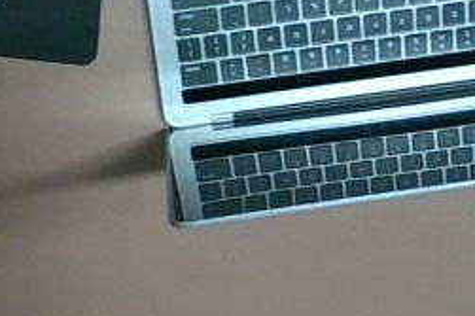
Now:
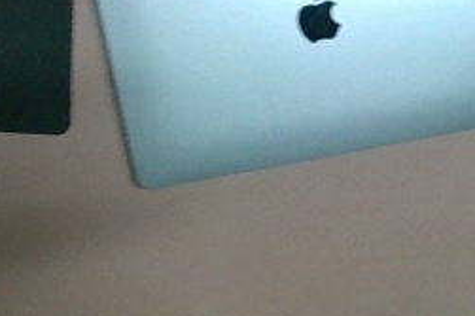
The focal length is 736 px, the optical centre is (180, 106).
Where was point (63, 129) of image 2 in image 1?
[89, 59]
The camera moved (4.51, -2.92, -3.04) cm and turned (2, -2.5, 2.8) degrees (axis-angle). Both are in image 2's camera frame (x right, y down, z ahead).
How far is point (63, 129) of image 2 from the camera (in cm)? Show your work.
Same point in image 1: (89, 59)
Lens distortion: small
Without the rotation = (89, 59) rotated by (-2, 2.5, -2.8) degrees = (120, 89)
Shift in x = 120 - 63 = 57 px
Pixels from centre = 120 - 180 = -60 px
Depth = (focal length * move right - pixels from centre * move ahead) / shift = (736 * 4.51 - (-60) * (-3.04)) / 57 = (3319.36 - 182.4) / 57 = 3136.96 / 57 = 55.0 cm
